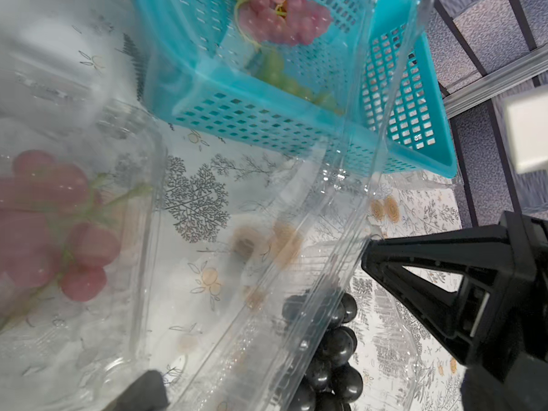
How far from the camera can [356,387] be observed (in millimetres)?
183

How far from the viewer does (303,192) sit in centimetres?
31.8

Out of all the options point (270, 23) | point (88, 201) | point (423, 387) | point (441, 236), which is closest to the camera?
point (441, 236)

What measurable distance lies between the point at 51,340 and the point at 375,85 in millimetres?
419

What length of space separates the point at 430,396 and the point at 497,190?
455 mm

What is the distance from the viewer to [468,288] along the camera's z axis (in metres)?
0.148

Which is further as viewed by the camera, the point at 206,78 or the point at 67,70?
the point at 67,70

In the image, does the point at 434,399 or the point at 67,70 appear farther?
the point at 434,399

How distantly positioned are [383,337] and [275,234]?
0.185m

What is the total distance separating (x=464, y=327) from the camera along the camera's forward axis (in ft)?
0.495

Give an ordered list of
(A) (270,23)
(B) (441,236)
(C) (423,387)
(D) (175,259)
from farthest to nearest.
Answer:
1. (C) (423,387)
2. (A) (270,23)
3. (D) (175,259)
4. (B) (441,236)

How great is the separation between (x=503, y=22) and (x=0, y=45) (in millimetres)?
693

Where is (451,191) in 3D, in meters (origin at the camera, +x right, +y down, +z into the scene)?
(0.375, -0.027, 0.605)

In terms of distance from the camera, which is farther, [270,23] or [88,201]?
[270,23]

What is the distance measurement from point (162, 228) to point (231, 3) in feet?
0.709

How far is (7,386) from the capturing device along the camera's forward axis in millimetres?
157

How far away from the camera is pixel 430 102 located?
36.7cm

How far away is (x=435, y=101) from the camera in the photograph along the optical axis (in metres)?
0.364

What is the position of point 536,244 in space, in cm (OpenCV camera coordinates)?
(13.7, 1.9, 14.4)

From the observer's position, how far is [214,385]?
21.2 centimetres

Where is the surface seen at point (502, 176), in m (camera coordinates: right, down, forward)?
(0.496, -0.060, 0.608)

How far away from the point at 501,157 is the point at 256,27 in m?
0.605

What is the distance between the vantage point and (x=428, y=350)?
0.398 metres
